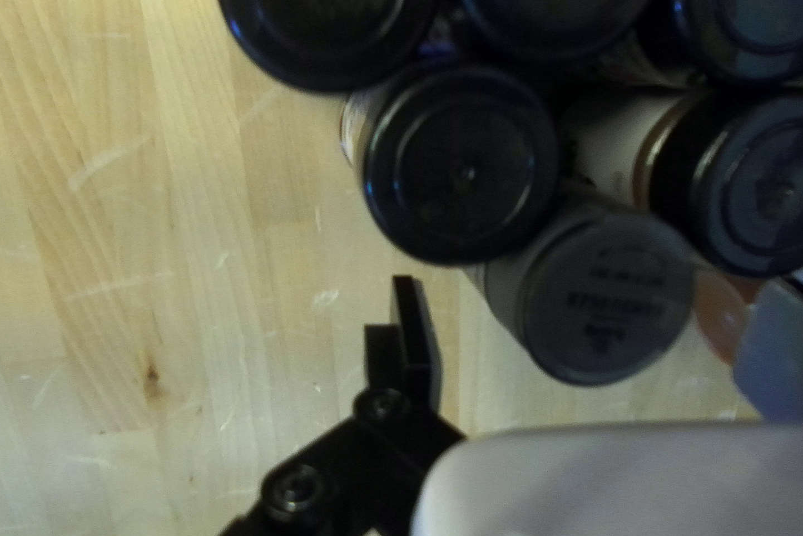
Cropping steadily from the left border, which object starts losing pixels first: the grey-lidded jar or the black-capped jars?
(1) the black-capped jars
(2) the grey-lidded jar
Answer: 1
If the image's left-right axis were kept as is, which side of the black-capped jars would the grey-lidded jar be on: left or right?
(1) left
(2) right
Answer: 2
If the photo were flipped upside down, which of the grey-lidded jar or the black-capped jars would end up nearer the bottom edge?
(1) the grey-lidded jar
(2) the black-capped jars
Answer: 2
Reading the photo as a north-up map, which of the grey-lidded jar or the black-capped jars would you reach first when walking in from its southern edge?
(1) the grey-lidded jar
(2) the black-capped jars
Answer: 1
